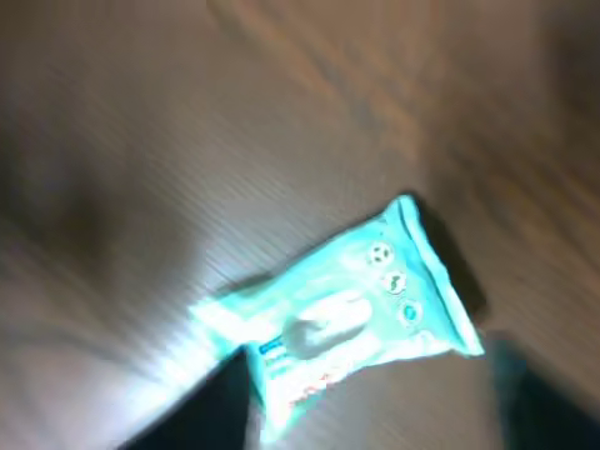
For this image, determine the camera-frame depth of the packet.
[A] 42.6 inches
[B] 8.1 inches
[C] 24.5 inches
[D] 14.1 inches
B
